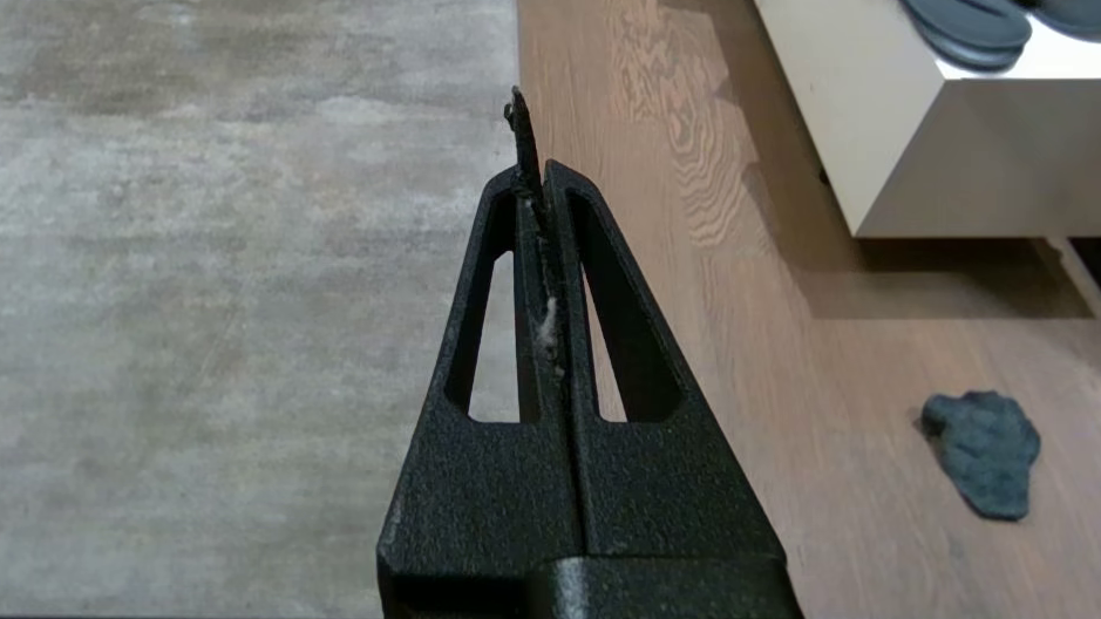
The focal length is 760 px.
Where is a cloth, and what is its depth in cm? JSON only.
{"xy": [980, 432], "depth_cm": 96.6}
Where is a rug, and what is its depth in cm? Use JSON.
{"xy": [104, 179], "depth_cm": 130.7}
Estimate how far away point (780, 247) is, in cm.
122.2
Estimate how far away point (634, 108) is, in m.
1.437
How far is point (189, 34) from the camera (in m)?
1.568
